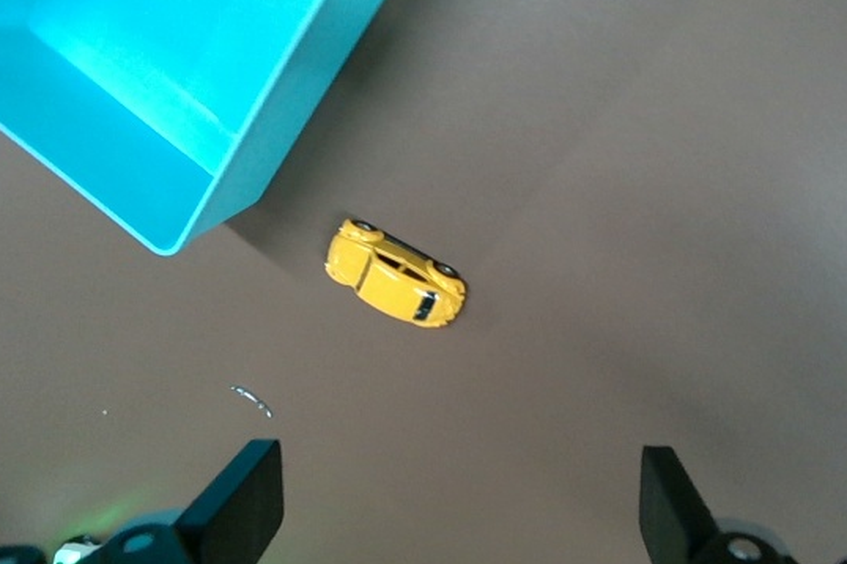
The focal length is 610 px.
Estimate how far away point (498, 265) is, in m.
0.451
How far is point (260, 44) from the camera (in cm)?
43.5
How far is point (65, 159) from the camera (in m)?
0.386
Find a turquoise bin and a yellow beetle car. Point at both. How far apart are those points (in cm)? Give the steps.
Turquoise bin: pixel (183, 8), depth ≈ 43.6 cm
Yellow beetle car: pixel (417, 289), depth ≈ 43.0 cm
Gap in the image plane ≈ 26.4 cm
Depth gap = 43.6 − 43.0 = 0.6 cm
Straight-line distance = √(gap in the image plane² + depth gap²) = √(26.4² + 0.6²) = 26.4 cm
